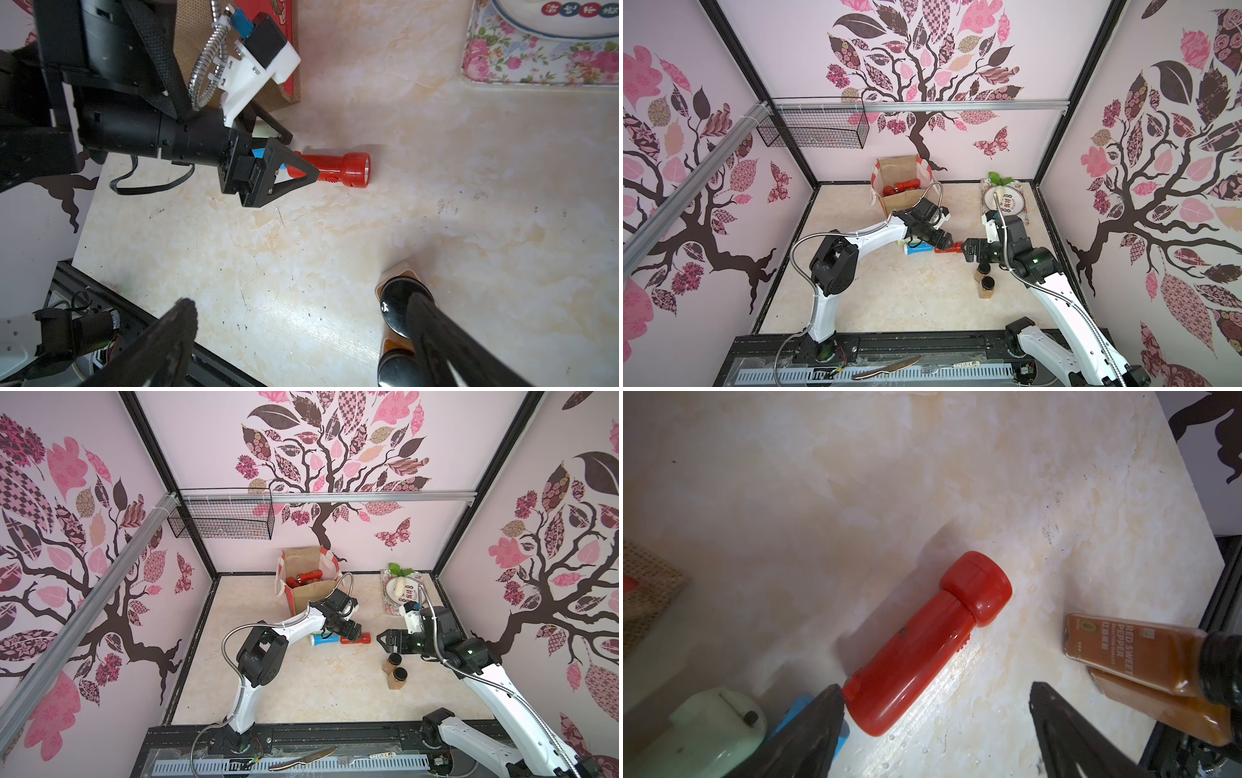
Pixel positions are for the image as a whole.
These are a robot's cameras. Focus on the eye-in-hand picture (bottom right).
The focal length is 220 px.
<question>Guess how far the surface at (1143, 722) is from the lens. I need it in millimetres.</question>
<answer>269 millimetres</answer>
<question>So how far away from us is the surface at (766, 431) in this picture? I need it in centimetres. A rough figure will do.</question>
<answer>13 centimetres</answer>
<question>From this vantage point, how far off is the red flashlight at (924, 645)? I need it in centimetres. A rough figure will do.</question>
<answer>13 centimetres</answer>
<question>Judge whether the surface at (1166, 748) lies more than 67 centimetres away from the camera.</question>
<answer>No</answer>
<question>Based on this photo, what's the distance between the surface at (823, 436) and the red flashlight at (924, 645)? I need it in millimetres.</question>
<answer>145 millimetres</answer>
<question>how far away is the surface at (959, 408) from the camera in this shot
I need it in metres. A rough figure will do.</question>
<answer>0.19 metres</answer>
